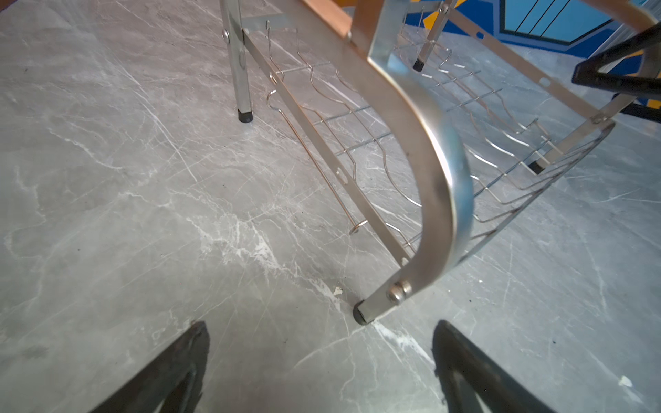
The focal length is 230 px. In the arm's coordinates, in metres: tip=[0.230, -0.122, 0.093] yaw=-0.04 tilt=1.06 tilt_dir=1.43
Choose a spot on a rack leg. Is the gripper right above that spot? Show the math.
Rack leg: pixel (232, 33)
Where the gripper would land: (297, 350)
Gap right in the picture ≈ -0.076 m
Gap up in the picture ≈ 0.212 m
Picture right, in the arm's axes = (cos(yaw), sin(yaw)) = (cos(-0.04), sin(-0.04)) = (0.999, -0.040)
Picture up, in the arm's axes = (-sin(yaw), cos(yaw)) = (0.040, 0.999)
Move = gap right * picture right + gap up * picture up = -0.076 * (0.999, -0.040) + 0.212 * (0.040, 0.999) = (-0.067, 0.215) m
New position = tip + move = (0.230, -0.122) + (-0.067, 0.215) = (0.163, 0.093) m
Distance to move = sqrt((-0.067)^2 + 0.215^2) = 0.225 m
Lined up (within 0.02 m)? 0.225 >= 0.02, so no
